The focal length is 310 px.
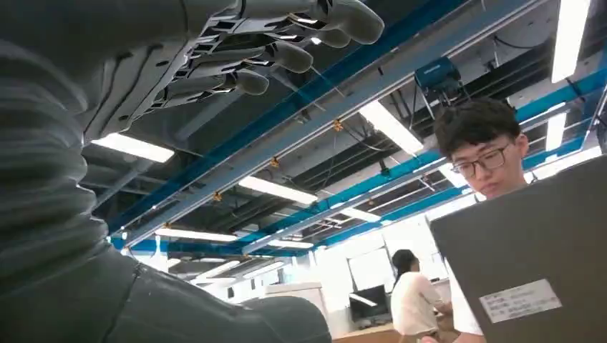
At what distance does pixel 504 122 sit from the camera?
2.172ft

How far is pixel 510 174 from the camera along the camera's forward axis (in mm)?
681
